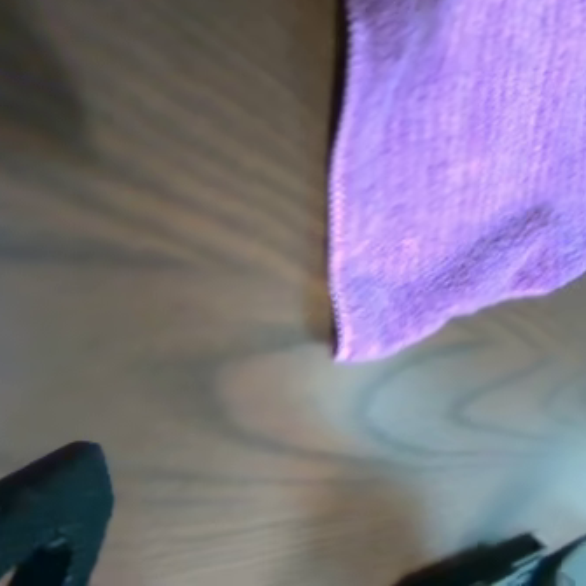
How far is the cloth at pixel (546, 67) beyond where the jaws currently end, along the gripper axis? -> 6.9 in
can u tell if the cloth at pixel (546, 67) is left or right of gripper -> Right
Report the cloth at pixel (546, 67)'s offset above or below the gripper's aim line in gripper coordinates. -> Up 1.8 in
